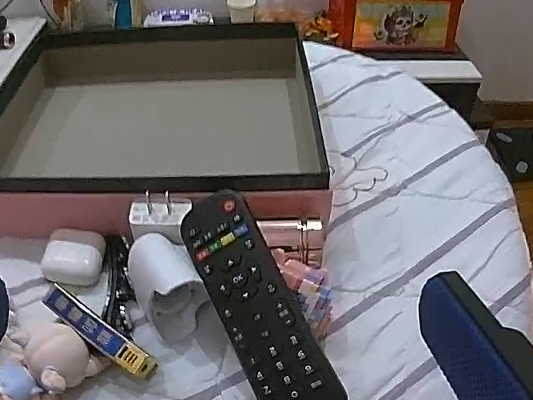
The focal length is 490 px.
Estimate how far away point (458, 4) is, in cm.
108.8
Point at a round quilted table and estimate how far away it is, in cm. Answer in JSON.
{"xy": [420, 229], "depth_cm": 33.4}
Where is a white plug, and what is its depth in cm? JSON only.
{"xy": [158, 217], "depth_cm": 31.0}
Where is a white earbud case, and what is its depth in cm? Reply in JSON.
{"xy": [73, 258], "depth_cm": 32.1}
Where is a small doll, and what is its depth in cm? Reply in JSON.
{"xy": [41, 369], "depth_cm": 24.1}
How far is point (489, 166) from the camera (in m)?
0.39
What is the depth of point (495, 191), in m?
0.36
